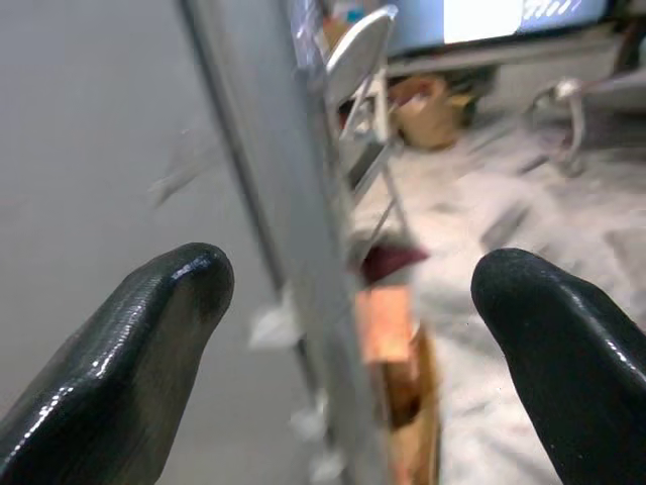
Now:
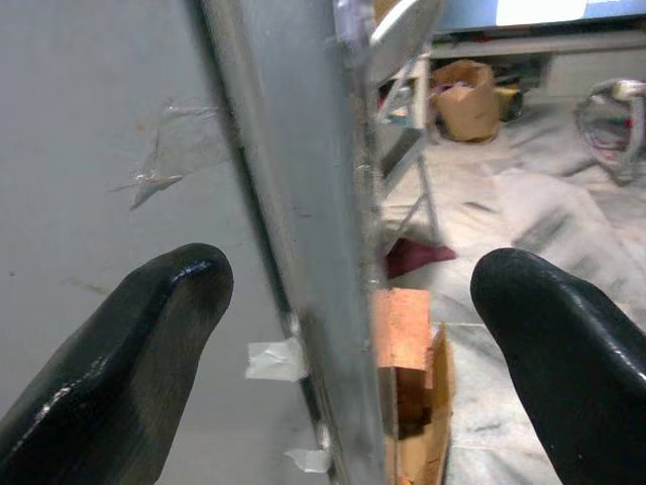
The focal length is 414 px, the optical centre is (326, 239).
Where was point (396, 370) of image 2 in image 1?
[383, 365]
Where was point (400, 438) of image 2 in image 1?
[392, 430]
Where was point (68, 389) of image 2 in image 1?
on the gripper
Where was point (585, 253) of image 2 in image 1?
[546, 242]
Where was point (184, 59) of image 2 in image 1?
[192, 94]
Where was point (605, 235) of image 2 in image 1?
[561, 224]
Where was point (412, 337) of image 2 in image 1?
[394, 332]
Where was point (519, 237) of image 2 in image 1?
[485, 233]
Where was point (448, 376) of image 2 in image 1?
[431, 367]
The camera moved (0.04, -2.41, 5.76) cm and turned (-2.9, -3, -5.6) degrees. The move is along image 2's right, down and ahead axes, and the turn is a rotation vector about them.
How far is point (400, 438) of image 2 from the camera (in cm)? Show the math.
Same point in image 1: (392, 430)
Lens distortion: small
With the camera's turn undone = (392, 430) rotated by (2.9, 3, 5.6) degrees = (395, 413)
Shift in y = 413 - 438 = -25 px
Pixels from centre = 413 - 239 = 174 px
Depth = (focal length * move down - pixels from centre * move ahead) / shift = (414 * (-2.41) - 174 * 5.76) / (-25) = (-997.74 - 1002.24) / (-25) = -1999.98 / (-25) = 80.0 cm
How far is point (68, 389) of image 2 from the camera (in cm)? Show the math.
Same point in image 1: it moves with the camera, so can't triangulate
Depth ~ 5.5 cm
